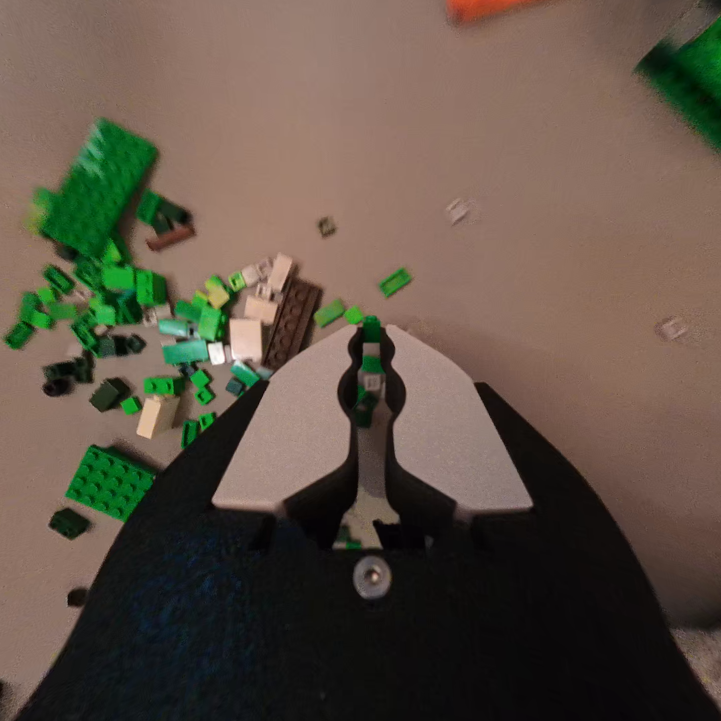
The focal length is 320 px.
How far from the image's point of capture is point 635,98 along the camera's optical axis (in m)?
0.142

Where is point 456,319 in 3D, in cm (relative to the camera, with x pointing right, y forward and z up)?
(4.9, 16.3, 2.1)

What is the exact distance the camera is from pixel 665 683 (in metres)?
0.043

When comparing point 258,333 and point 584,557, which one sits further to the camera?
point 258,333

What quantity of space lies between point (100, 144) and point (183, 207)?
0.048m

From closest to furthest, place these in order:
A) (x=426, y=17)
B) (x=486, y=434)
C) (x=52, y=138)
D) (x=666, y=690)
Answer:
(x=666, y=690) → (x=486, y=434) → (x=426, y=17) → (x=52, y=138)

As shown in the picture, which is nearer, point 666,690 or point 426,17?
point 666,690

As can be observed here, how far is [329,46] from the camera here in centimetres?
15.2

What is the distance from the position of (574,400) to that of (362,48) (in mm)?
201

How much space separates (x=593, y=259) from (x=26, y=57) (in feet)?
0.994

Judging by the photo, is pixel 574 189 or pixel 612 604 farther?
pixel 574 189

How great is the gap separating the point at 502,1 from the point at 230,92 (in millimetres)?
132

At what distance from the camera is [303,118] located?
0.157 metres

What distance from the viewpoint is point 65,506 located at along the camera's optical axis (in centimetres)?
19.5

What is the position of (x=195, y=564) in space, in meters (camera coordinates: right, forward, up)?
(-0.028, 0.056, -0.034)

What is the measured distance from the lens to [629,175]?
14.7 cm

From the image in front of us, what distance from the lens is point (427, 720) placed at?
38 mm

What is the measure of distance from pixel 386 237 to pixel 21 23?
0.214 m

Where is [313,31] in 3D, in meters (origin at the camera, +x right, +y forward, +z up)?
(-0.023, 0.152, 0.158)

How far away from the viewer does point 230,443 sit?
0.253 feet

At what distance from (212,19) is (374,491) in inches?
9.89

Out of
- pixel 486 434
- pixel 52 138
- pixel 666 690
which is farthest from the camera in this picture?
pixel 52 138

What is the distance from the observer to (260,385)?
9.5 cm
